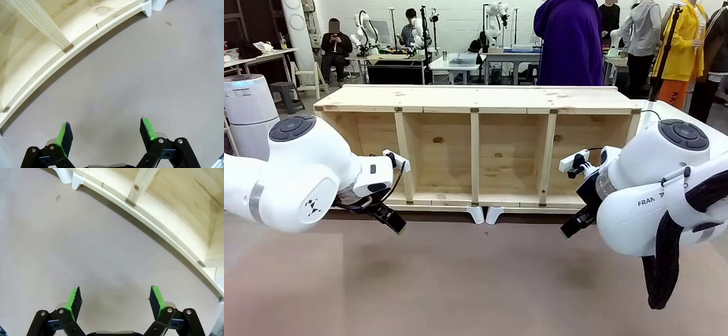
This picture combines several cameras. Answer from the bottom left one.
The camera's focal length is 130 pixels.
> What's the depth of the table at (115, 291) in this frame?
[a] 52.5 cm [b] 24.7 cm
b
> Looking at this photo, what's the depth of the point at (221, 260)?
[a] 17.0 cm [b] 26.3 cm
a
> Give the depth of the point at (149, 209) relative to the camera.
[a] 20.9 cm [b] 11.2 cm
a
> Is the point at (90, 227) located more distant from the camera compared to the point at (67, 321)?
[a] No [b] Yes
b
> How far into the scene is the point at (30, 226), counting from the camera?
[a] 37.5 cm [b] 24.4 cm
b
